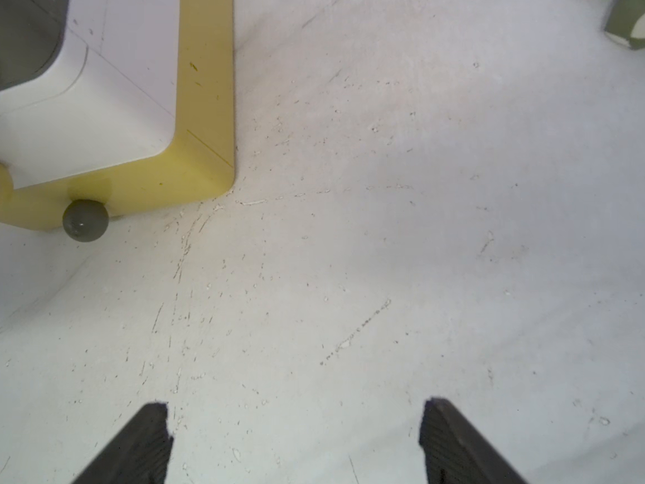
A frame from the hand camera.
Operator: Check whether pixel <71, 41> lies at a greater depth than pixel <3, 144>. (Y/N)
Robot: N
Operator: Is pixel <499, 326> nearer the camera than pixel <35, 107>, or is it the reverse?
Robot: pixel <35, 107>
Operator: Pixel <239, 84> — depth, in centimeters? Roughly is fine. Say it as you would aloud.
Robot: twenty-nine centimetres
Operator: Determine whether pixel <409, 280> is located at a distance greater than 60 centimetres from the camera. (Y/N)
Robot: N
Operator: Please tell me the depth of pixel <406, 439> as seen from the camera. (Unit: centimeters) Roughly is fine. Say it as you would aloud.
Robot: twenty-one centimetres
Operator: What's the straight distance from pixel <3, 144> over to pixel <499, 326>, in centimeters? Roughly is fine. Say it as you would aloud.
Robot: twenty-seven centimetres
